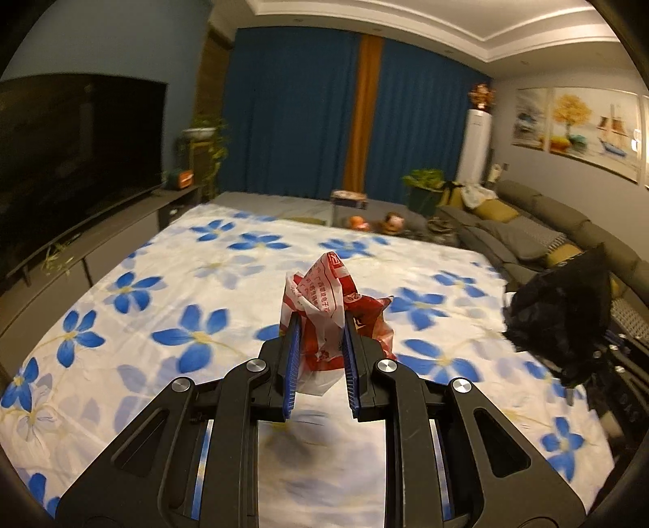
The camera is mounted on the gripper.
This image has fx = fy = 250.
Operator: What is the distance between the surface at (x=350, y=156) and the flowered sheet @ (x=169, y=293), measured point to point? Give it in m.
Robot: 3.098 m.
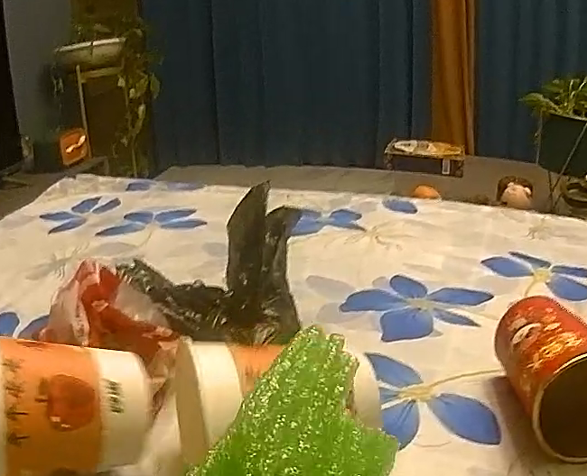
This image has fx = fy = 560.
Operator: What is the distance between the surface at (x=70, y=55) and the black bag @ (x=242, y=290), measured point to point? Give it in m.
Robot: 2.215 m.
